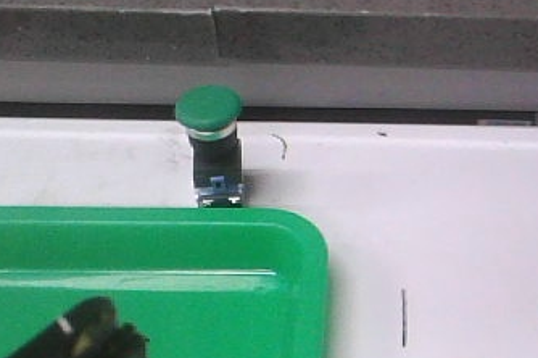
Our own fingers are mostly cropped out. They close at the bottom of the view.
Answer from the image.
Relative to the end effector, the green tray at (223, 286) falls on the left.
Relative to the end effector, the green button falls on the left.
The gripper's remaining advance to be level with the green tray is 29.3cm.
Along where the gripper points, the separation between its tips and the green button is 33.4cm.
